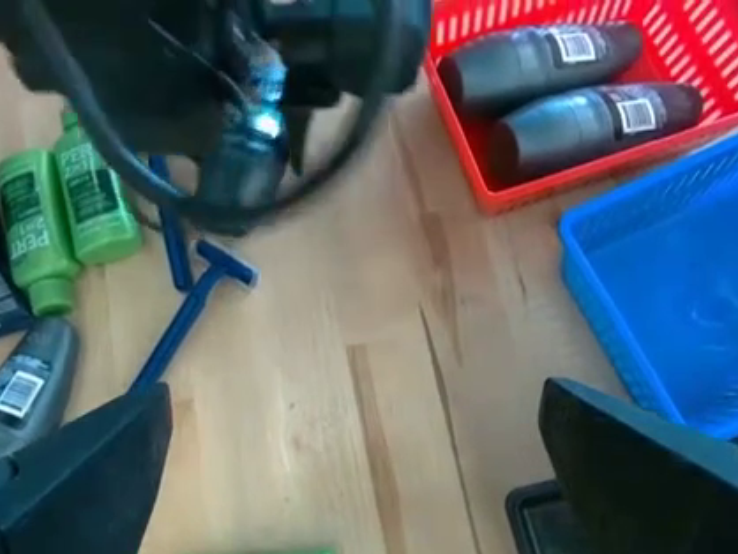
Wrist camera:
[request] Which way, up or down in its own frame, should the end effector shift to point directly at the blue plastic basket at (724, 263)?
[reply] down
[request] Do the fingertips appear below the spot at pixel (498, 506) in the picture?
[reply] no
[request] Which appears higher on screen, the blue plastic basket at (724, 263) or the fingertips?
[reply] the blue plastic basket at (724, 263)
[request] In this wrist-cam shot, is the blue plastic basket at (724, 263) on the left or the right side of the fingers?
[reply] right
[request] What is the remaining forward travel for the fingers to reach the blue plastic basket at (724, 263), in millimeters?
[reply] 193
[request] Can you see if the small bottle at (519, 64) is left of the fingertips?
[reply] no
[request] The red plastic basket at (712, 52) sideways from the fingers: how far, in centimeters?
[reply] 19.9 right
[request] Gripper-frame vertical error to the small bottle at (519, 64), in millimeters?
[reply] 73 up
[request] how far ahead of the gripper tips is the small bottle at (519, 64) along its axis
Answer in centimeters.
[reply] 22.6
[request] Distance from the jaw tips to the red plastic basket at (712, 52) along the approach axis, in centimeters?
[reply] 23.7
